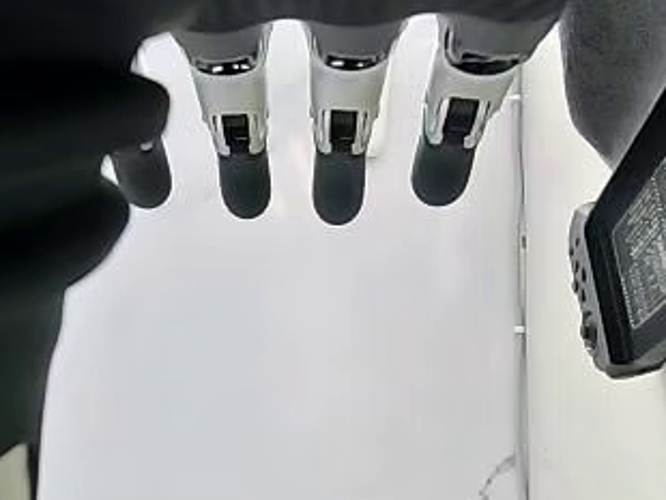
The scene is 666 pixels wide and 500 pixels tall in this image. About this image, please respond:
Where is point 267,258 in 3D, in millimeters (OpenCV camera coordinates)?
(-69, 10, 706)

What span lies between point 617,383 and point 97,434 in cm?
50.5

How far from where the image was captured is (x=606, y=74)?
1.100ft

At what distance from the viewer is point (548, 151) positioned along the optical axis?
0.58 metres

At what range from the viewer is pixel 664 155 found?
229 millimetres

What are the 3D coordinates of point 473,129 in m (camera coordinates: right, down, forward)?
(0.032, -0.027, 0.159)

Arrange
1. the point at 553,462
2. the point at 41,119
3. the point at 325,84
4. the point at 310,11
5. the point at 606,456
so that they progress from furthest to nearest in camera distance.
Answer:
the point at 553,462 → the point at 606,456 → the point at 325,84 → the point at 310,11 → the point at 41,119

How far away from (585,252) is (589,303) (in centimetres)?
2.3

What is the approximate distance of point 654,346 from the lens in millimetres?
253

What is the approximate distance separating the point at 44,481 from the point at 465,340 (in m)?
0.45

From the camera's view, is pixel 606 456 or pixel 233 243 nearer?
pixel 606 456

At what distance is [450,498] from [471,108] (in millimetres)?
553

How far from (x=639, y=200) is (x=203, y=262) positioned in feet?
1.72

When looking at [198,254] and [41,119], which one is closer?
[41,119]

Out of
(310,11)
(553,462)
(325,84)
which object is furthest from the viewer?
(553,462)

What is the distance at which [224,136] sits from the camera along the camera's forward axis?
0.17 metres

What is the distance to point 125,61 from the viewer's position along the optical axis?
0.07 m

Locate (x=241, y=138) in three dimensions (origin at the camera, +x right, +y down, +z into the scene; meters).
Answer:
(-0.023, -0.028, 0.173)

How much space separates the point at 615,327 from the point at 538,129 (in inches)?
15.04

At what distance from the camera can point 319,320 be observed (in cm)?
68.4

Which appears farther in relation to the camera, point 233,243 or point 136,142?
point 233,243

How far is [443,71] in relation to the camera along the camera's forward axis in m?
0.14

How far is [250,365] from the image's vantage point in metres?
0.68
